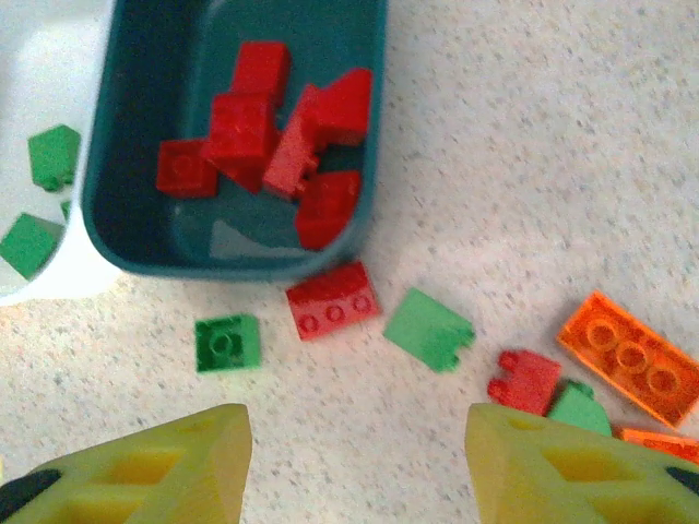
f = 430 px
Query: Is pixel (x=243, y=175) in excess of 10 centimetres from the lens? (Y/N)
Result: Y
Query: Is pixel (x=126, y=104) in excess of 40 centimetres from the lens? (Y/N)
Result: N
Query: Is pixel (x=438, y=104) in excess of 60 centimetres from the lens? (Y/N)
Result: N
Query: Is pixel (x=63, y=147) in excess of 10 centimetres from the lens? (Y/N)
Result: Y
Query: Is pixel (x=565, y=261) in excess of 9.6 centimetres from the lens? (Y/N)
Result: Y
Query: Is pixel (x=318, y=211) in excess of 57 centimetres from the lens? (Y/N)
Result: N
